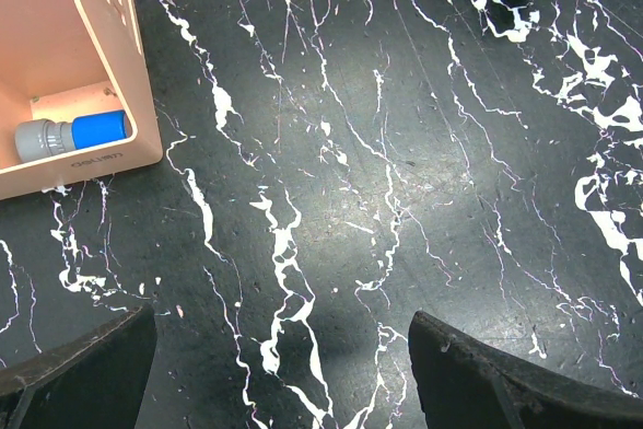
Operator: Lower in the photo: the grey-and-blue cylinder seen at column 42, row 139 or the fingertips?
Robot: the fingertips
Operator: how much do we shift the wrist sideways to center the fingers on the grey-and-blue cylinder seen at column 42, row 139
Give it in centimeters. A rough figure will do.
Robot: left: 14 centimeters
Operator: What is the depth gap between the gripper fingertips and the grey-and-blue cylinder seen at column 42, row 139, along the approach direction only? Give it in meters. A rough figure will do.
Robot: 0.13 meters
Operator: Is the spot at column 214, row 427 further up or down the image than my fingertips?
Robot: down
